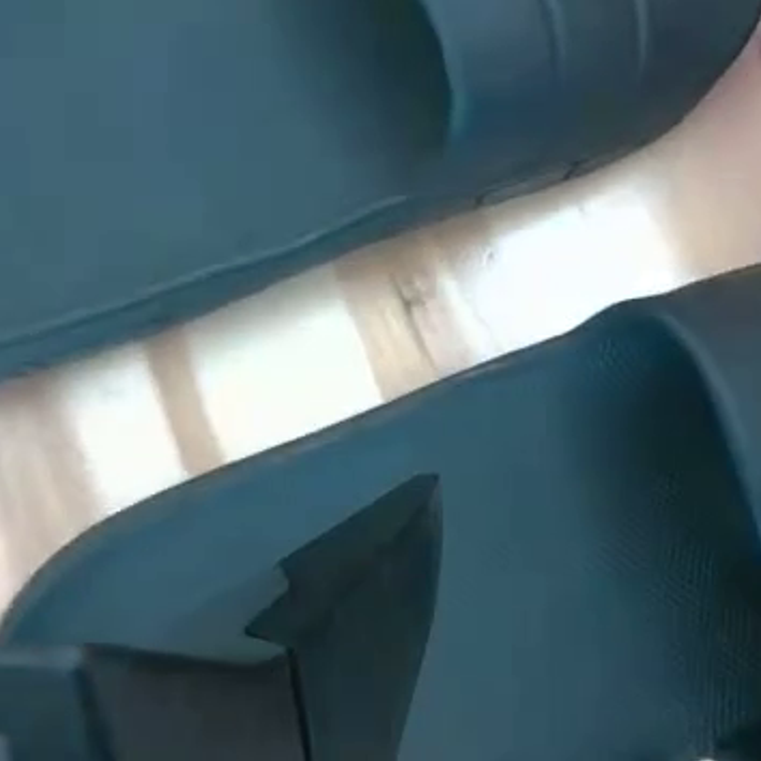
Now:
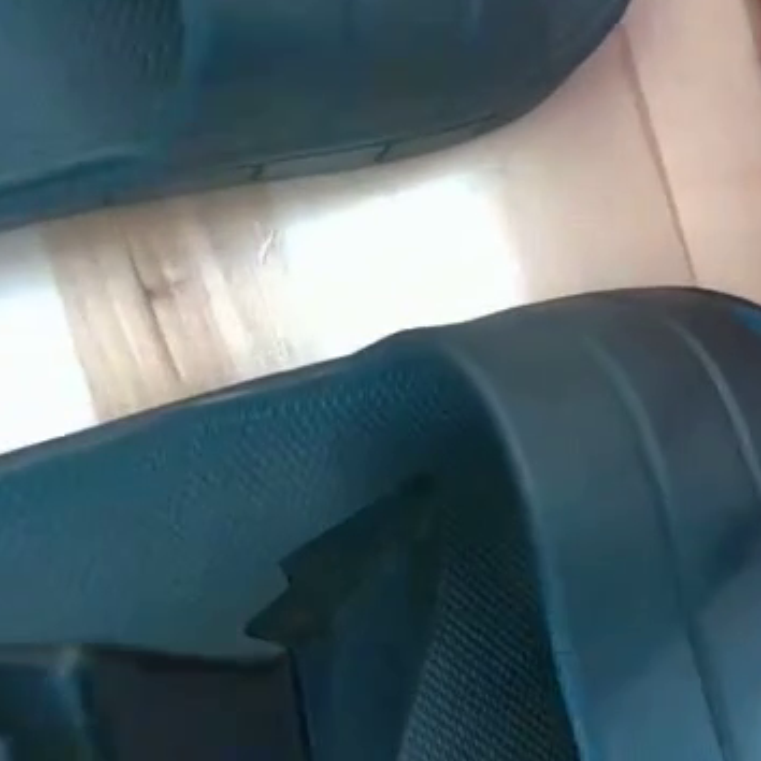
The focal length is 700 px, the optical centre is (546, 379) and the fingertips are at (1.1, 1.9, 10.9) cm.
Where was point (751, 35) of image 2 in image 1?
out of view
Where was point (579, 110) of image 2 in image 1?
[727, 109]
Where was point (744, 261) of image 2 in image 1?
out of view
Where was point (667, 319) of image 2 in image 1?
out of view
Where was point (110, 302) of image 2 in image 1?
[382, 312]
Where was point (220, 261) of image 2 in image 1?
[454, 273]
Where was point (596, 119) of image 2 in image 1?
[743, 114]
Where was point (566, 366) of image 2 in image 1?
[753, 321]
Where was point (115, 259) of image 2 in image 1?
[381, 279]
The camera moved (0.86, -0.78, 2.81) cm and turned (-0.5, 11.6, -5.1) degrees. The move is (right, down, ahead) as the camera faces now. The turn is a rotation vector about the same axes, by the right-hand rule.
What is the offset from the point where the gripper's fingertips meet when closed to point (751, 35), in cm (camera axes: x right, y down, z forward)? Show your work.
Same point in image 1: out of view, so can't triangulate
Depth by eye: about 18.8 cm
Right of the camera = (x - centre x) * depth / focal length = (751 - 546) * 18.8 / 700 = 5.5 cm
Down from the camera = (y - centre y) * depth / focal length = (35 - 379) * 18.8 / 700 = -9.2 cm
From the fingertips = (right, down, depth) - fingertips = (5.5, -9.2, 18.8) - (1.1, 1.9, 10.9) = (4.4, -11.1, 7.9) cm
Between the fingers? no
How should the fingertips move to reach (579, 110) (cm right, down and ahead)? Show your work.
Same point in image 1: (727, 109)
Lens distortion: small
Without the rotation = (727, 109) rotated by (0.5, -11.6, 5.1) degrees = (605, 122)
Disparity in x = 605 - 579 = 26 px
Pixels from centre = 605 - 546 = 59 px
Depth = (focal length * move right - pixels from centre * move ahead) / disparity = (700 * 0.86 - 59 * 2.81) / 26 = (602 - 165.79) / 26 = 436.21 / 26 = 16.8 cm
Right of the camera = (x - centre x) * depth / focal length = (579 - 546) * 16.8 / 700 = 0.8 cm
Down from the camera = (y - centre y) * depth / focal length = (110 - 379) * 16.8 / 700 = -6.5 cm
From the fingertips = (right, down, depth) - fingertips = (0.8, -6.5, 16.8) - (1.1, 1.9, 10.9) = (-0.3, -8.4, 5.9) cm
Between the fingers? no
